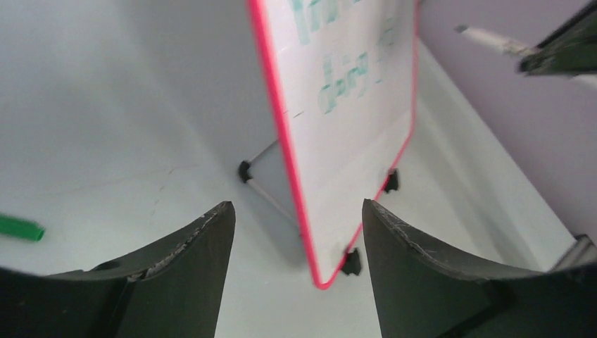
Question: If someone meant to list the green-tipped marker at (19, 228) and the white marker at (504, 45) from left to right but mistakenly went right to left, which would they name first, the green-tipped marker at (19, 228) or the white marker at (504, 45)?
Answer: the white marker

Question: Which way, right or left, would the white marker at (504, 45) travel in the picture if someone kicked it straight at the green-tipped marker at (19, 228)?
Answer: left

